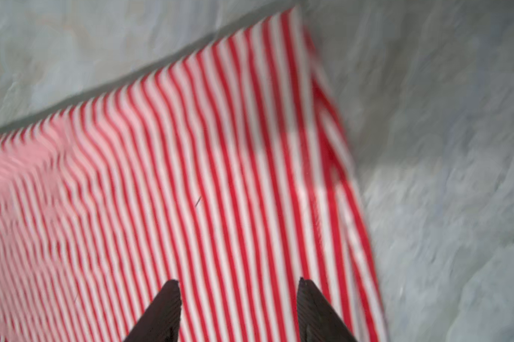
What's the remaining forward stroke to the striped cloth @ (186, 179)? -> Roughly 64 mm.
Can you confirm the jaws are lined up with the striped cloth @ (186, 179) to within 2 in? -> Yes.
